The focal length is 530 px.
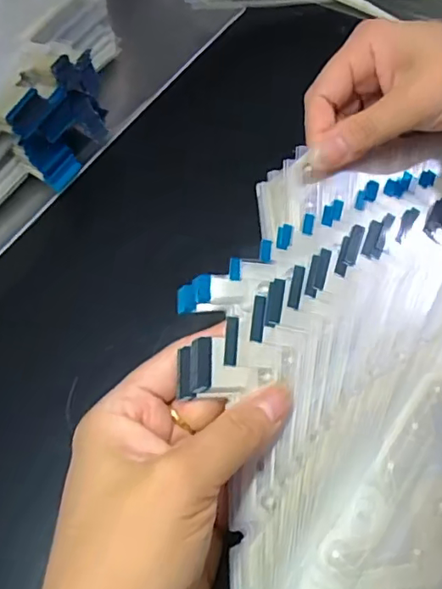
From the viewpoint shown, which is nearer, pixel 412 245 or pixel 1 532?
pixel 412 245

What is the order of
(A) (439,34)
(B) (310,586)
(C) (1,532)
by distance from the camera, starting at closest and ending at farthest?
(B) (310,586) < (A) (439,34) < (C) (1,532)

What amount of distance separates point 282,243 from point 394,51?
109mm

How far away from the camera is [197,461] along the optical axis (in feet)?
0.62

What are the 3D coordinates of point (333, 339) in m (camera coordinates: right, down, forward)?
(0.051, 0.019, 0.235)

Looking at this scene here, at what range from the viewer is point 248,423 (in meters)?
0.21

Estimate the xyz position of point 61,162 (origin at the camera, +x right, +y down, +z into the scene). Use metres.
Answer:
(-0.090, -0.077, 0.312)

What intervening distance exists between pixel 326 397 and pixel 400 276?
0.07 meters

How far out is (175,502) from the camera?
0.592 feet

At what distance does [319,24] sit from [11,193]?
24.6 centimetres

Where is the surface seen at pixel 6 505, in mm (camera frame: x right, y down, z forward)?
(-114, 113, 320)

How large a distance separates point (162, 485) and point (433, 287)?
15.2 centimetres

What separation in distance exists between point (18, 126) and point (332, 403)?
8.36 inches

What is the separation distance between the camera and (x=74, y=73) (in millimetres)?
296

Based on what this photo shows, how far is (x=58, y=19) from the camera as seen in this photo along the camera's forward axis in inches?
12.78

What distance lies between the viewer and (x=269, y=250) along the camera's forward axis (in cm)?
24.4

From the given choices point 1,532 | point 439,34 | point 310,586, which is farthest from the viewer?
point 1,532

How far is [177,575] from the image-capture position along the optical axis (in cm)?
17.6

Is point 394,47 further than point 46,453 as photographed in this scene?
No

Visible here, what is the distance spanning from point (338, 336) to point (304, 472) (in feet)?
0.19

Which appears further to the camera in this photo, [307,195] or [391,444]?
[307,195]

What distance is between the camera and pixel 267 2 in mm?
378

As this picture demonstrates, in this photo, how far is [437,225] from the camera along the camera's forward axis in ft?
0.83
